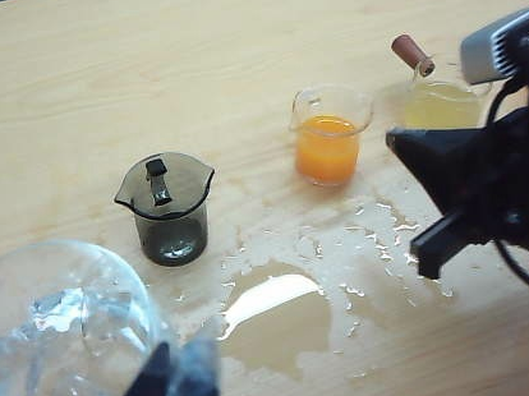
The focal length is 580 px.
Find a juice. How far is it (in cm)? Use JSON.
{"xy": [327, 146], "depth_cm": 43.8}
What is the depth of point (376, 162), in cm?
47.9
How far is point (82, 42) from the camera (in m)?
0.612
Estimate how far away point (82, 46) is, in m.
0.606
